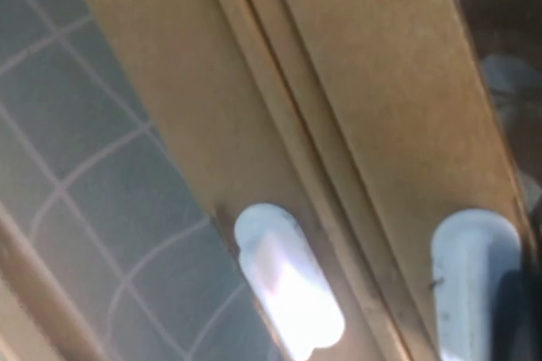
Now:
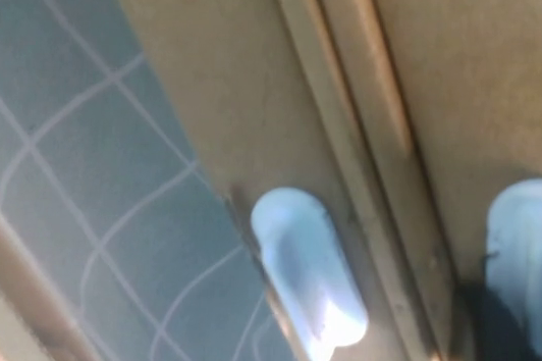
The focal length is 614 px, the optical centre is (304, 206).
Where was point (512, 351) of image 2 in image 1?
on the gripper
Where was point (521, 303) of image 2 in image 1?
moved
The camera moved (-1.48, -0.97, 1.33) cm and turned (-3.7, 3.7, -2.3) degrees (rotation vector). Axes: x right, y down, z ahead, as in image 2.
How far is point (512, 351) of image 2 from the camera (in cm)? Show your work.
In image 1: it moves with the camera, so can't triangulate
Depth by eye ≈ 8.6 cm
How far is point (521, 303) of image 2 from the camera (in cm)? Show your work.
In image 1: it moved, so can't triangulate
Depth by eye ≈ 10.0 cm
